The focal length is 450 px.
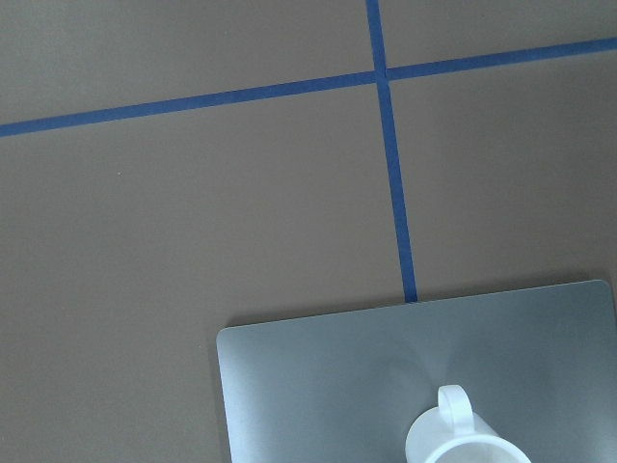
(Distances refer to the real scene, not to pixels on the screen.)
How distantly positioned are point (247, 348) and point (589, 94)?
1.091 feet

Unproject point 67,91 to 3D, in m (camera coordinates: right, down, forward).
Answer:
(-0.196, -0.117, 0.365)

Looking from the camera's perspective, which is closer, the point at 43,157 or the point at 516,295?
the point at 516,295

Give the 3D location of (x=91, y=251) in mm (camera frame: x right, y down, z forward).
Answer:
(-176, 14, 362)

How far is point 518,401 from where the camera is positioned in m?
0.34

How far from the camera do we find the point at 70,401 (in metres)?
0.36

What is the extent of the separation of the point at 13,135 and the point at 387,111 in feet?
1.00

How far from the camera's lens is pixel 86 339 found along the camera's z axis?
0.36 meters

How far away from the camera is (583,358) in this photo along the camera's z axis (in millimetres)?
338

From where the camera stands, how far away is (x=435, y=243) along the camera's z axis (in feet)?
1.15

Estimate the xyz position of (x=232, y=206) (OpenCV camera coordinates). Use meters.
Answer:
(-0.061, -0.022, 0.358)

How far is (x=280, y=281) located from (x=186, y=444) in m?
0.15

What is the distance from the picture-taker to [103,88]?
0.36m

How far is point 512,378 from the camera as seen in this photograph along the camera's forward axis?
340 millimetres

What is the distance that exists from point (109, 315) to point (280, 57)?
0.25m

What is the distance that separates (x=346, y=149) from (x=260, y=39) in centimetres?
11.3

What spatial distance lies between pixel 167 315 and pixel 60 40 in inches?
9.52

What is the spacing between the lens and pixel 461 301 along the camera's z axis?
0.34 m

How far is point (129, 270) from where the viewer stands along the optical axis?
1.183 ft
